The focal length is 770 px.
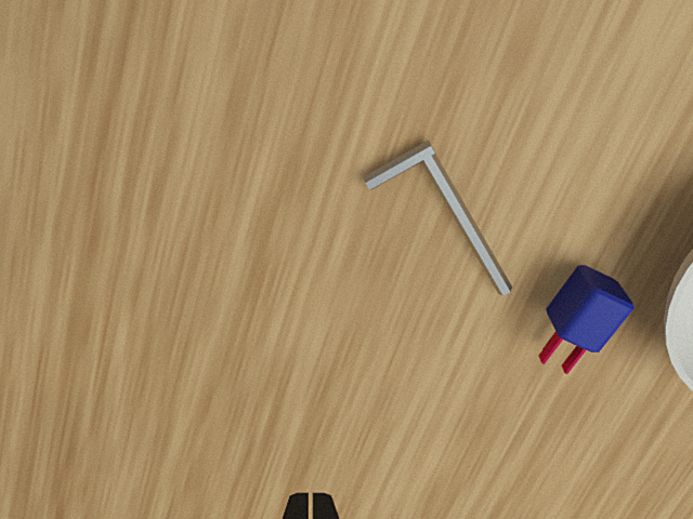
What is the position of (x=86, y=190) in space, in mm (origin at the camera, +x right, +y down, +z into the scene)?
(-115, -30, 337)

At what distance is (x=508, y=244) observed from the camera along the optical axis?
0.35 m

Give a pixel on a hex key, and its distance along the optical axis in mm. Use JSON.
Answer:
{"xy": [452, 203], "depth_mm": 337}

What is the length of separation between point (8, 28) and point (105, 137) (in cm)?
5.7

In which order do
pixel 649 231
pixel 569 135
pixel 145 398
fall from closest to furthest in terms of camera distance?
pixel 569 135 < pixel 649 231 < pixel 145 398

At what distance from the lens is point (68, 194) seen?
13.27 inches

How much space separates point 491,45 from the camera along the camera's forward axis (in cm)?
31.3

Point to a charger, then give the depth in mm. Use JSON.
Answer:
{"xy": [586, 314], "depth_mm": 342}

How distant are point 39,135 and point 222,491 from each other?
21.4cm

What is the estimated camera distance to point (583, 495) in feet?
1.40

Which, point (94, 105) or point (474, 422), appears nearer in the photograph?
point (94, 105)

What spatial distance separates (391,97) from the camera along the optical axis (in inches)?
12.66

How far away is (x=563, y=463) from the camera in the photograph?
0.41 metres

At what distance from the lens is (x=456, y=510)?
1.409ft

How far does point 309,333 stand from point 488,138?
0.12 meters

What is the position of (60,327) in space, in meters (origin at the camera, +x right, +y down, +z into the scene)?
(-0.139, 0.033, 0.369)

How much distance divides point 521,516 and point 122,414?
22.5 centimetres

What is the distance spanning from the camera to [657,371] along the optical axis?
389 mm

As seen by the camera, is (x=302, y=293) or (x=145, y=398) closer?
(x=302, y=293)
